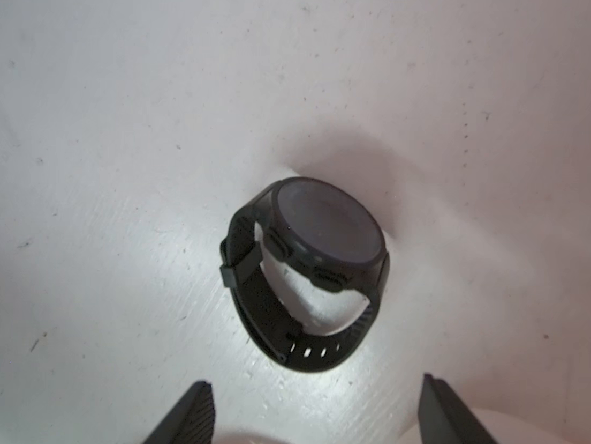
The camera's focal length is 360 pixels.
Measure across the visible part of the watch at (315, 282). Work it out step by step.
Real size ≈ 6.6 cm
Edge pixels: (251, 200), (361, 341)
Size in the image = √((361 − 251)² + (341 − 200)²) = 179 px
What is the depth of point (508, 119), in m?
0.129
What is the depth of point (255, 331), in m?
0.147
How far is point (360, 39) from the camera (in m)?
0.136
